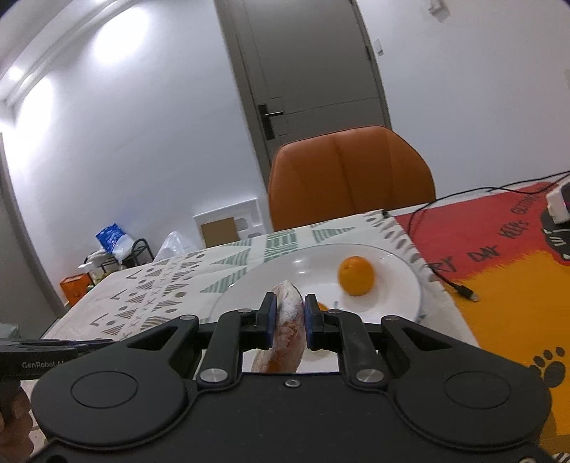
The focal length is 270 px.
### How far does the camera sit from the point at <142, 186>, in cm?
167.5

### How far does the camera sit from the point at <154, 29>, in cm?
124.9

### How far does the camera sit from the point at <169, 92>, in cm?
144.2

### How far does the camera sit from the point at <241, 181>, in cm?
168.1

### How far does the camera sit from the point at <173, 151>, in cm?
159.7

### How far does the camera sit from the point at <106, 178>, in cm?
163.5

